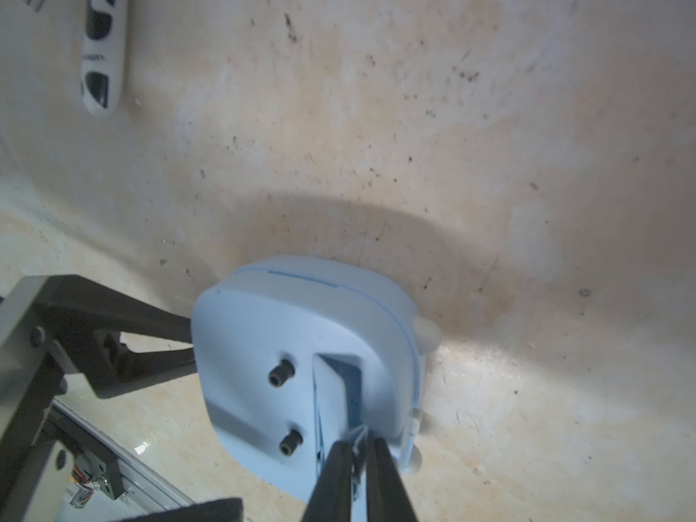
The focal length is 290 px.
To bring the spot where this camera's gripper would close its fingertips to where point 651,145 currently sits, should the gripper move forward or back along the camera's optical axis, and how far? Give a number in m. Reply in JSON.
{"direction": "back", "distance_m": 0.018}

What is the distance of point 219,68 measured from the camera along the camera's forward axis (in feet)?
0.399

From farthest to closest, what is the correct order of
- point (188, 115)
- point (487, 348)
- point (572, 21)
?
point (188, 115) > point (487, 348) > point (572, 21)

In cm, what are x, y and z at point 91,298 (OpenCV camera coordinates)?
(-10.8, 1.5, 12.8)

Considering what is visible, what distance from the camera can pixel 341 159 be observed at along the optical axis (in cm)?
11.0

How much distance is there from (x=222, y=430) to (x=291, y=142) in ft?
0.384

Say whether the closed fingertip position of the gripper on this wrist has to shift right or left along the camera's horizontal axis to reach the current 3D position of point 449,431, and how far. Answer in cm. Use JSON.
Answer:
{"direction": "right", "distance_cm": 4.1}

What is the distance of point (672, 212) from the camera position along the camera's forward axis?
2.95 inches

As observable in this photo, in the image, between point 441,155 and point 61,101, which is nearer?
point 441,155

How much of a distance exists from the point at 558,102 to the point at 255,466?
16.5 centimetres

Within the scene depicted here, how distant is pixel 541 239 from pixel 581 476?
9.0 cm

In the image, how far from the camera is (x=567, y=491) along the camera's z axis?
109 mm

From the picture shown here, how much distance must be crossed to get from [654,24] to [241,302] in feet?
0.424

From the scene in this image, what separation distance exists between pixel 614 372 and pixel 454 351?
0.051 m

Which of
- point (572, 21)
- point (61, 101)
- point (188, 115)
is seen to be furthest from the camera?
point (61, 101)

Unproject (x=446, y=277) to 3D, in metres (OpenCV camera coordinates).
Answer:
(0.036, 0.006, 0.106)

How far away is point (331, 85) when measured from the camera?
10.5cm

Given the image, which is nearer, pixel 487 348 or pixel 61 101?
pixel 487 348

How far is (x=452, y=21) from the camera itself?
0.279 feet

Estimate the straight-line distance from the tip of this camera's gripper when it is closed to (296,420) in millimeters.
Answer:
27

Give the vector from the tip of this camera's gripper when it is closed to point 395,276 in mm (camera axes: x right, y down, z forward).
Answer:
(14, -50, 23)

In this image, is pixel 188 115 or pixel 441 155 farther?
pixel 188 115

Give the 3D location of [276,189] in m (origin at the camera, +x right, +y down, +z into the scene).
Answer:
(-0.030, -0.027, 0.127)

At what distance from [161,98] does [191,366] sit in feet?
0.399

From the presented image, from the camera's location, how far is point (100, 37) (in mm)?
128

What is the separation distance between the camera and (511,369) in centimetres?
10.5

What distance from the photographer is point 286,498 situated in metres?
0.198
